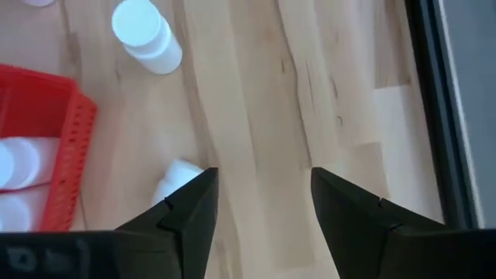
The off-center distance of the basket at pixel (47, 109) from the gripper centerline is 205 millimetres left.
With respect to the fingers, the white bottle at pixel (28, 153) is located on the left.
Measured from the camera, the white bottle at pixel (28, 153) is 188 millimetres away.
In the pointing direction, the distance still to close between the jaws and the basket is 140 millimetres.
